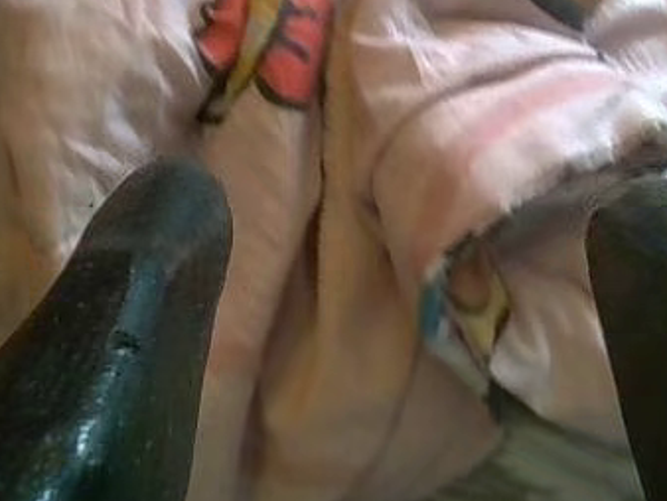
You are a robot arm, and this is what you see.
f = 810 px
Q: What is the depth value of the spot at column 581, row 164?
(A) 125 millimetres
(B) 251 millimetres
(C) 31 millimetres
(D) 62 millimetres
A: (B)
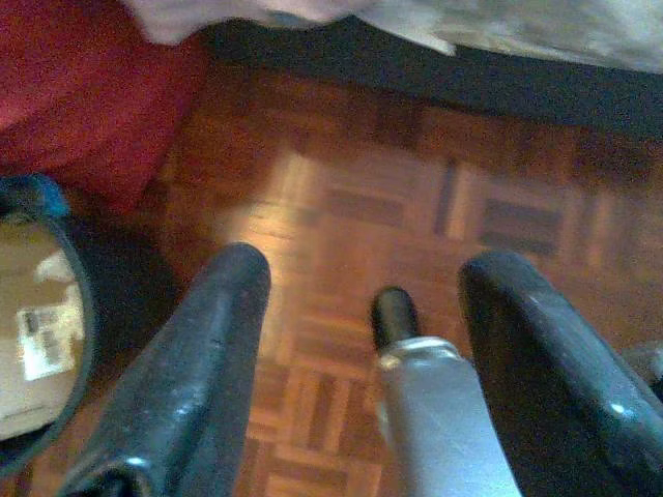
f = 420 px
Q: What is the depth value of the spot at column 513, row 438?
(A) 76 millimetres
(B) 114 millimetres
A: (A)
